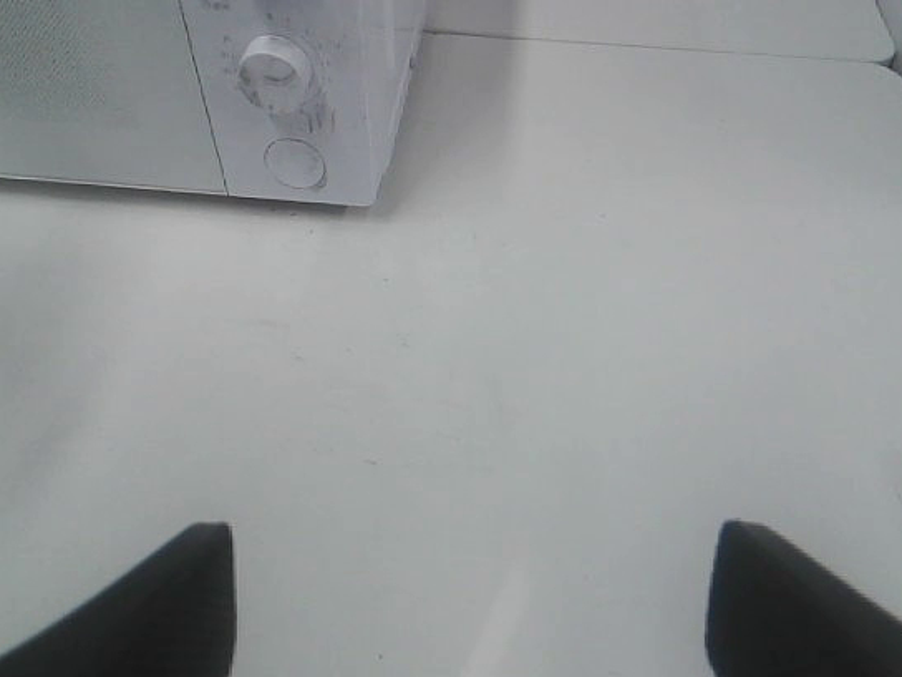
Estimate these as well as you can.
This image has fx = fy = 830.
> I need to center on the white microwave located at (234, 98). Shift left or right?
Left.
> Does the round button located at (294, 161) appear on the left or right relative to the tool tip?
Left.
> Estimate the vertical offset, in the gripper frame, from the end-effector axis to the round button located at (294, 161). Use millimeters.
9 mm up.
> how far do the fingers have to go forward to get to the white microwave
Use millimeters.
391 mm.
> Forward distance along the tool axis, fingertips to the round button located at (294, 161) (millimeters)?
409 mm.
